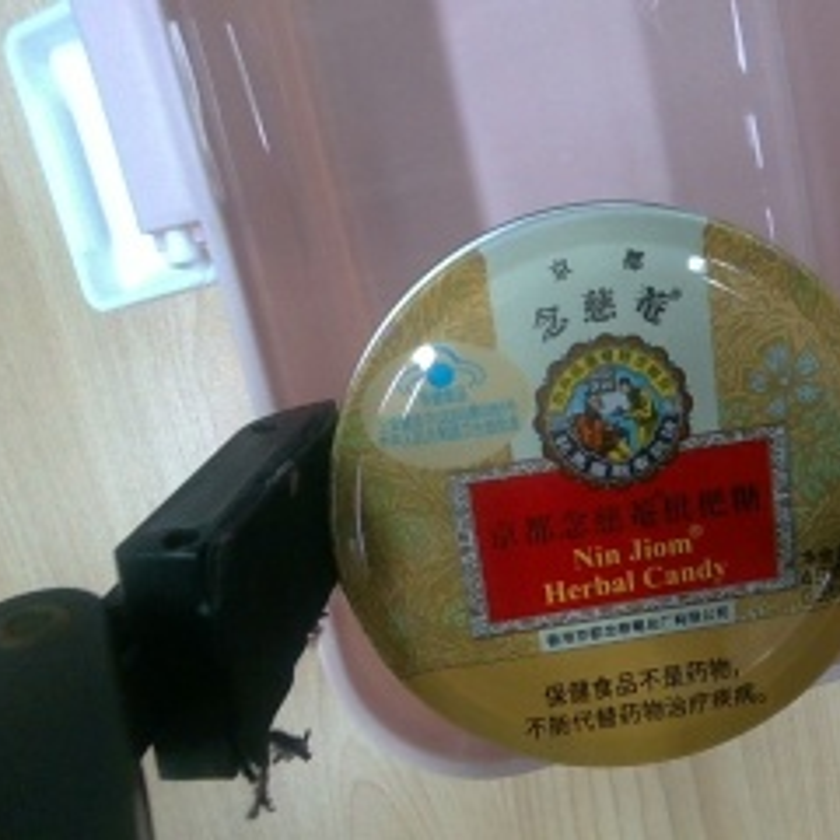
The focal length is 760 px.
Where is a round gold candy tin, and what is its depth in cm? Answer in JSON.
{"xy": [617, 474], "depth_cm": 8.2}
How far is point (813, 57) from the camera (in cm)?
22.5
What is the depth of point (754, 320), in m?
0.08
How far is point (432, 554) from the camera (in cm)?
8.4
